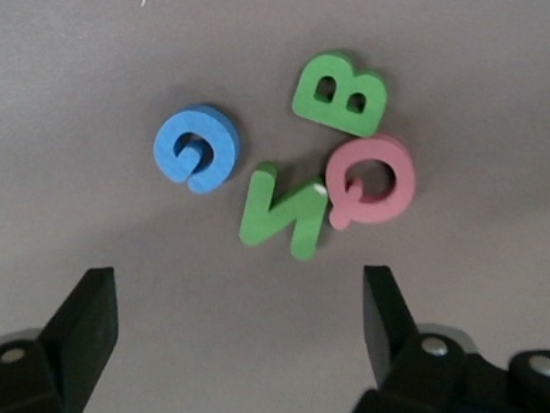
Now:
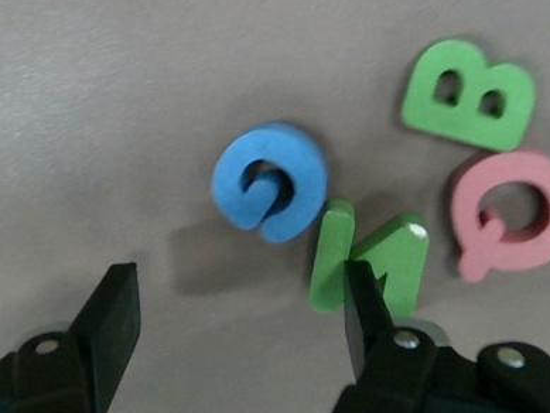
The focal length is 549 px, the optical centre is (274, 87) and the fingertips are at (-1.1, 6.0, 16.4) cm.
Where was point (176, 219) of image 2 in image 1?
[127, 172]
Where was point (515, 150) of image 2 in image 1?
[372, 137]
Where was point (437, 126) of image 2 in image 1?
[317, 116]
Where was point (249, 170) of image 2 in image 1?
[181, 139]
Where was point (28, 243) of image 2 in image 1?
[17, 185]
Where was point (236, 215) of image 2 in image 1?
[171, 172]
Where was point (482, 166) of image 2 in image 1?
[349, 146]
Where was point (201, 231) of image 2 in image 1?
[146, 182]
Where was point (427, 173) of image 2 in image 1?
[310, 148]
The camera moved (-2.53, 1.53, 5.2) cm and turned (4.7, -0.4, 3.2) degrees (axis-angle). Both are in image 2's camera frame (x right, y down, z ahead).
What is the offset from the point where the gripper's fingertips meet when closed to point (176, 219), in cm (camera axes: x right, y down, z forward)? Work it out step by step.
Match in image 1: (127, 172)
Lens distortion: small
Corrected for the turn = (127, 172) rotated by (-4.7, 0.4, -3.2) degrees = (135, 227)
Disparity in x = 135 - 176 = -41 px
Pixels from centre = 135 - 274 = -139 px
Depth = (focal length · move right - pixels from centre · move ahead) / disparity = (549 · (-2.53) - (-139) · 5.2) / (-41) = (-1388.97 - (-722.8)) / (-41) = -666.17 / (-41) = 16.2 cm
Right of the camera = (x - centre x) · depth / focal length = (176 - 274) · 16.2 / 549 = -2.9 cm
Down from the camera = (y - centre y) · depth / focal length = (219 - 87) · 16.2 / 549 = 3.9 cm
From the fingertips = (right, down, depth) - fingertips = (-2.9, 3.9, 16.2) - (-1.1, 6.0, 16.4) = (-1.8, -2.1, -0.2) cm
Between the fingers? no
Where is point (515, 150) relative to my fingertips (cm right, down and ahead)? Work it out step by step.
Match in image 1: (372, 137)
Lens distortion: small
Corrected for the turn = (372, 137) rotated by (-4.7, 0.4, -3.2) degrees = (381, 177)
Disparity in x = 381 - 515 = -134 px
Pixels from centre = 381 - 274 = 107 px
Depth = (focal length · move right - pixels from centre · move ahead) / disparity = (549 · (-2.53) - 107 · 5.2) / (-134) = (-1388.97 - 556.4) / (-134) = -1945.37 / (-134) = 14.5 cm
Right of the camera = (x - centre x) · depth / focal length = (515 - 274) · 14.5 / 549 = 6.4 cm
Down from the camera = (y - centre y) · depth / focal length = (150 - 87) · 14.5 / 549 = 1.7 cm
From the fingertips = (right, down, depth) - fingertips = (6.4, 1.7, 14.5) - (-1.1, 6.0, 16.4) = (7.5, -4.3, -1.9) cm
Between the fingers? no
